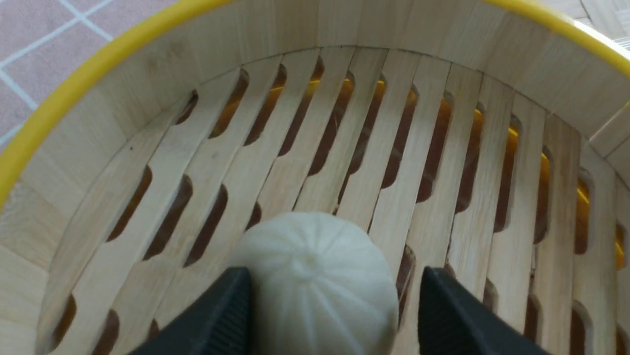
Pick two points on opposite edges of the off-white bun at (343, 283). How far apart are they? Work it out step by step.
True size ≈ 3.7 cm
Edge pixels: (252, 283), (394, 283)
Size in pixels = 394 - 252 = 142 px
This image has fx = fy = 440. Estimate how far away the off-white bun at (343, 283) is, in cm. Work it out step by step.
Depth = focal length · true size / size in pixels = 440 · 3.7 / 142 = 11.5 cm
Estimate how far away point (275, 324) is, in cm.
10.6
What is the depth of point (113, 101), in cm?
14.3
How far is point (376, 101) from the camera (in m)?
0.179
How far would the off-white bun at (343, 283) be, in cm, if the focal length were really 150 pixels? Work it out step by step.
Depth = focal length · true size / size in pixels = 150 · 3.7 / 142 = 3.9 cm
